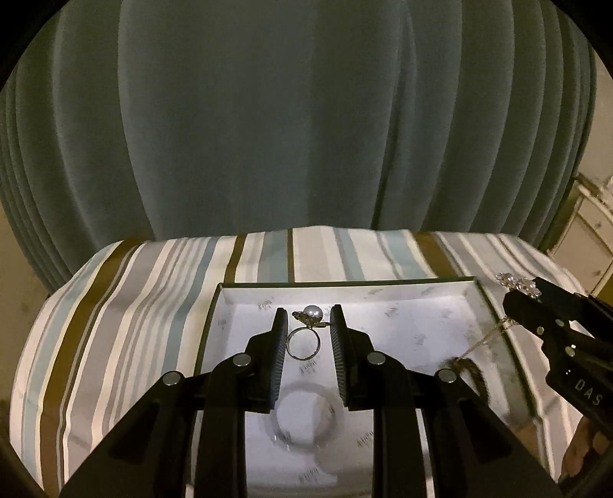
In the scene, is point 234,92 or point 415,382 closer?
point 415,382

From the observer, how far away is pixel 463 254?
373 millimetres

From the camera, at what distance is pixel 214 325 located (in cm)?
22.0

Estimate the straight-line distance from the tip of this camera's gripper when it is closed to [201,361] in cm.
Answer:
12.5

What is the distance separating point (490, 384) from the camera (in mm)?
178

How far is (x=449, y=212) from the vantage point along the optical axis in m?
0.703

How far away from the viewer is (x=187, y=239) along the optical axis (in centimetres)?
39.0

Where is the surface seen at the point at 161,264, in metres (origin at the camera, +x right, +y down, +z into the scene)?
(-0.241, 0.013, 0.332)

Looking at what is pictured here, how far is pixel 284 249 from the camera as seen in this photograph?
35.1 centimetres

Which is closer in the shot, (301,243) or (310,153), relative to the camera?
(301,243)

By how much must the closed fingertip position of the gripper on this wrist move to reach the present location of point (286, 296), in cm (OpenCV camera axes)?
(-2.5, 1.0, 13.0)

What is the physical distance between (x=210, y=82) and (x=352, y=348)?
53.9 cm

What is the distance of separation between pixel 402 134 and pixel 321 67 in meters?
0.249

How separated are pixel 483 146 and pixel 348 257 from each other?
63.0 centimetres

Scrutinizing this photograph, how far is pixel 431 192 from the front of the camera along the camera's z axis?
0.616m

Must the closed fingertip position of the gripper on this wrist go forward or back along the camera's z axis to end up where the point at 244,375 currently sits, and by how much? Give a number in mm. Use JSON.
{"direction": "back", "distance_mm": 62}

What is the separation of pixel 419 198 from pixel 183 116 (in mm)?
662

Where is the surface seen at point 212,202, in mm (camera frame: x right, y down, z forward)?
(-253, -142, 566)

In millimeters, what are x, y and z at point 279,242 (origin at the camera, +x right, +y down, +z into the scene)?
(-47, -22, 371)

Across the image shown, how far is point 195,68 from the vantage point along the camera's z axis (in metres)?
0.333

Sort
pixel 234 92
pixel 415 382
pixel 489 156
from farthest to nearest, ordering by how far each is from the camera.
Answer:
pixel 489 156
pixel 234 92
pixel 415 382

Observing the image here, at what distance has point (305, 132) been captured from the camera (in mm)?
470

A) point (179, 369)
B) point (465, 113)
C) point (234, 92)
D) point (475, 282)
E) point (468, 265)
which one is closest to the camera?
point (179, 369)

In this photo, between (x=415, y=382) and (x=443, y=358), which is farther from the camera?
(x=443, y=358)

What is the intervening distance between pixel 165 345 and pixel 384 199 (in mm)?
602

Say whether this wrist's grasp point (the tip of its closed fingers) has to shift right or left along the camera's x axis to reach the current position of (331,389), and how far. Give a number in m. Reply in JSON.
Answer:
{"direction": "right", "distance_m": 0.021}

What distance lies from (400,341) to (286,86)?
49.9cm
